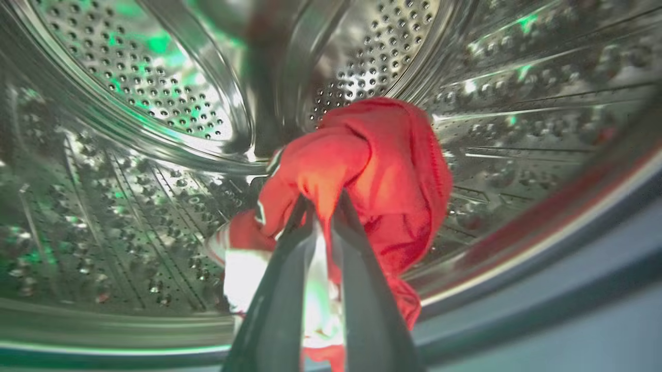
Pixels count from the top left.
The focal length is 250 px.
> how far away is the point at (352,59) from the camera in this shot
34.8 cm
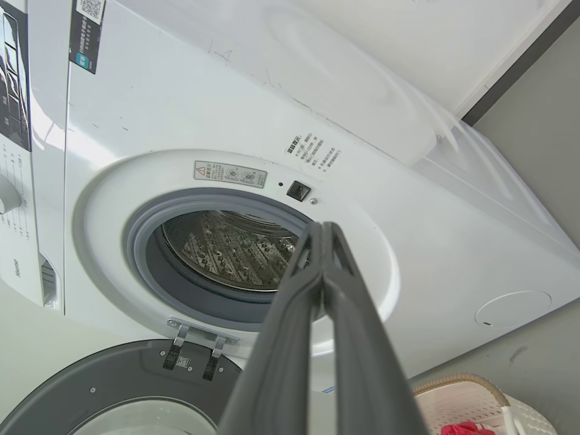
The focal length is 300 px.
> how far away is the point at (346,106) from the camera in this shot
32.6 cm
